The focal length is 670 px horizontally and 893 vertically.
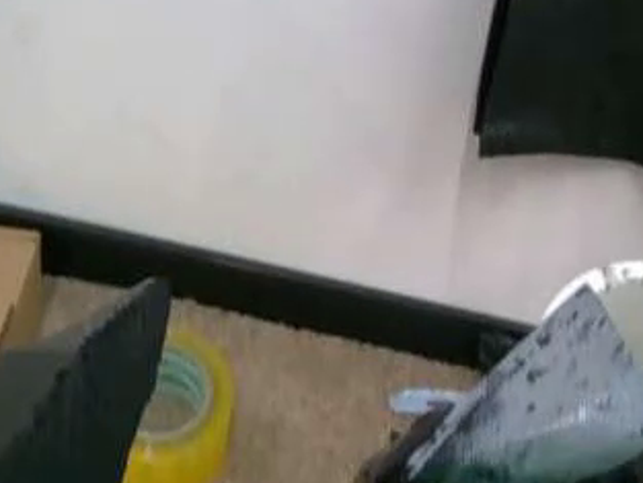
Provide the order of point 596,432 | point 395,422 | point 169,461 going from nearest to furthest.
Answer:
point 596,432, point 169,461, point 395,422

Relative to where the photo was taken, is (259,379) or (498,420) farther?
(259,379)

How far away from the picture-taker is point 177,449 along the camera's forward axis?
523 millimetres

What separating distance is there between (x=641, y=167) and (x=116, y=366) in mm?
601

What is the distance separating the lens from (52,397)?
0.09m

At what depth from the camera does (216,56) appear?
58.2 cm

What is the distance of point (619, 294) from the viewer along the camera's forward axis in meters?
0.36

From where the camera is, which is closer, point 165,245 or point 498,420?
point 498,420

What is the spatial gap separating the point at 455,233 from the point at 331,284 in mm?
129

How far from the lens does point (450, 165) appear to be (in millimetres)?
612

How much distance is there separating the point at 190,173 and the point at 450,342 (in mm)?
292

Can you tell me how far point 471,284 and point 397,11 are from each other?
226mm

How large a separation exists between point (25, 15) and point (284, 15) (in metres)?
0.21

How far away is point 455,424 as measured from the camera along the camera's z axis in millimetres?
202

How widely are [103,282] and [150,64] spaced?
182 millimetres

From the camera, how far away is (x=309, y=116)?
1.970 feet

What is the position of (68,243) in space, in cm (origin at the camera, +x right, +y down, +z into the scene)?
(-24.0, 0.3, 66.2)

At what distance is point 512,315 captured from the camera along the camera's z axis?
26.76 inches

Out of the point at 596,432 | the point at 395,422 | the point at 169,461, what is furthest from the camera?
the point at 395,422

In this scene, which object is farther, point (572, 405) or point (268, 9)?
point (268, 9)

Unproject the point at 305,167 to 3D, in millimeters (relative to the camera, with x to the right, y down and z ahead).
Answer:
(-12, -50, 622)

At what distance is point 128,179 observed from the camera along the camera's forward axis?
63.7 cm

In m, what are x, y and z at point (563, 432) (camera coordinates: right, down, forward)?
(0.077, 0.045, 0.201)
